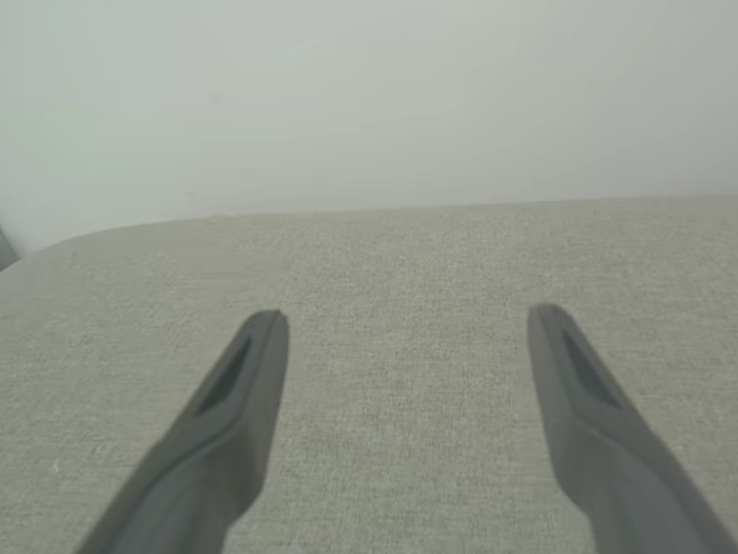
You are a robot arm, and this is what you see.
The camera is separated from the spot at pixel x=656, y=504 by 6.3 cm.
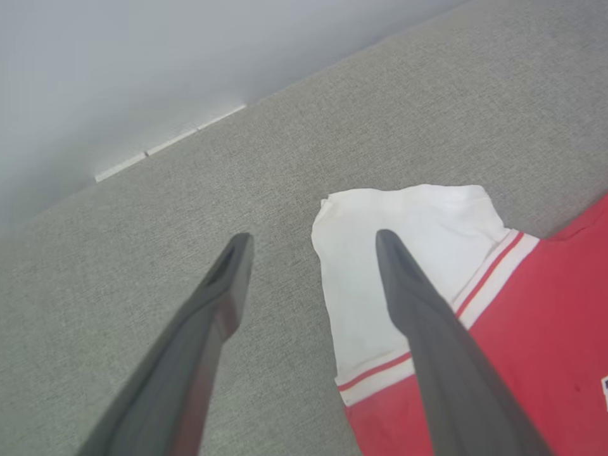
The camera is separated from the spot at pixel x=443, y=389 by 6.0 cm.
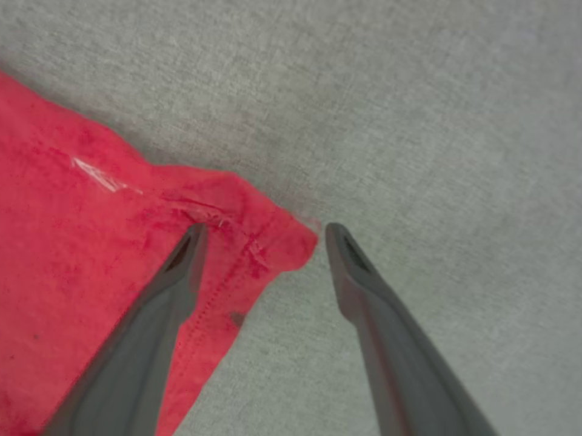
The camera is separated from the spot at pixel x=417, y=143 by 12.2 cm.
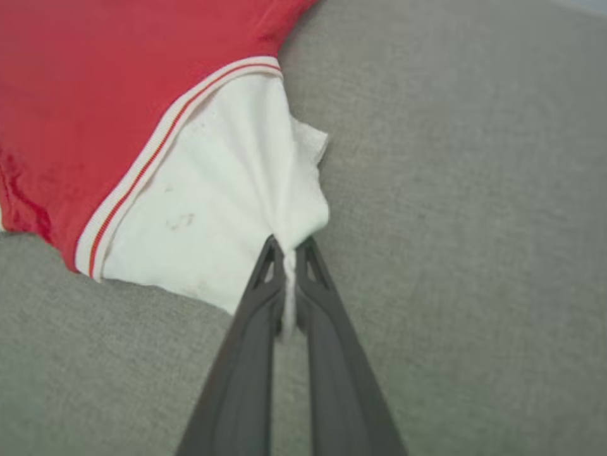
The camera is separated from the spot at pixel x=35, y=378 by 14.4 cm.
